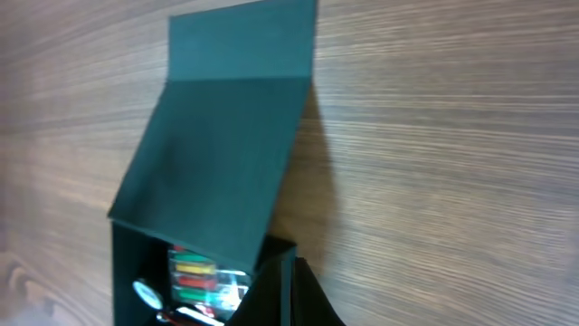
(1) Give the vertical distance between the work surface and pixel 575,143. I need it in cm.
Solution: 0.0
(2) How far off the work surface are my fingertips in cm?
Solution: 18.2
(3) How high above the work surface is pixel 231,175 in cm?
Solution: 4.6
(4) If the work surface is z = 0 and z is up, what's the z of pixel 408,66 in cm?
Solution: 0.0
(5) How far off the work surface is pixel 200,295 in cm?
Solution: 3.6
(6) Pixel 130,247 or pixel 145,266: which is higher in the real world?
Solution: pixel 130,247
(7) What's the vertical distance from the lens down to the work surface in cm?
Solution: 26.1
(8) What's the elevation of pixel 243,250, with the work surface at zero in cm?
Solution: 7.4
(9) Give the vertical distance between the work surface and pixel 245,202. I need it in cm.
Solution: 5.6
